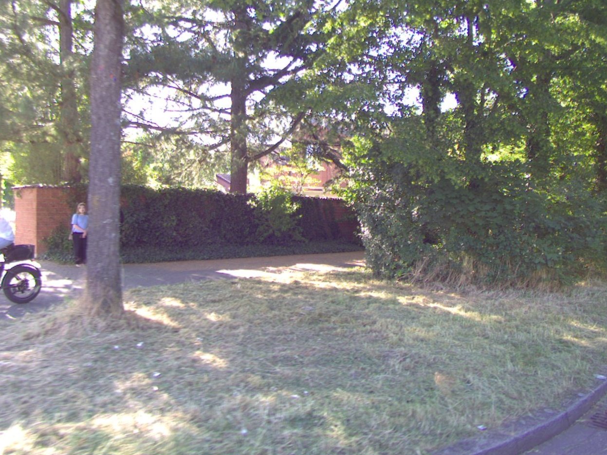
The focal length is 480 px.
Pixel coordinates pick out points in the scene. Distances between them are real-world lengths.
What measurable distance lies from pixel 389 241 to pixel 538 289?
272cm

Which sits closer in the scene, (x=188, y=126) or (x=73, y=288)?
(x=73, y=288)

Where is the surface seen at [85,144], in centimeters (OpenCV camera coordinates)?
(-533, -196, 1141)

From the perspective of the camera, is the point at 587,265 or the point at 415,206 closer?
the point at 415,206

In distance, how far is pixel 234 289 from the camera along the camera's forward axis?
811cm

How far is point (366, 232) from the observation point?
1068 cm

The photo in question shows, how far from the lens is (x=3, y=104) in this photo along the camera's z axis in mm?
10504

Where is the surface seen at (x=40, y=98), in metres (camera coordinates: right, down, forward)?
(-5.83, -2.76, 10.22)

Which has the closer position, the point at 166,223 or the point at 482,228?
the point at 482,228

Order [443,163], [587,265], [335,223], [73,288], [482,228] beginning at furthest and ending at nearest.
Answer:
1. [335,223]
2. [587,265]
3. [482,228]
4. [443,163]
5. [73,288]

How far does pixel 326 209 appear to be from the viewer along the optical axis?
21.0 meters

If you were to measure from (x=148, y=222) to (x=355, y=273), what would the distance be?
723 centimetres

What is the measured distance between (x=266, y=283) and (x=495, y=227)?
166 inches

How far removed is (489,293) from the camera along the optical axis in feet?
27.8

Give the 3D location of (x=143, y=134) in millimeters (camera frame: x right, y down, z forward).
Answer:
(-3679, -2063, 10851)

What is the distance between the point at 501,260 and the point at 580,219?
1953mm

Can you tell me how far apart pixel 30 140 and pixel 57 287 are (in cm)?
838

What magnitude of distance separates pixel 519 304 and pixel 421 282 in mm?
1868

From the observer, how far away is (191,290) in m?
7.96

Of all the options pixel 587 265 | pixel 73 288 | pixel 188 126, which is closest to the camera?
pixel 73 288

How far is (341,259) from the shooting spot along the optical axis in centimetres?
1517

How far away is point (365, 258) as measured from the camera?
427 inches

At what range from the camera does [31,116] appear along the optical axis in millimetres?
9581
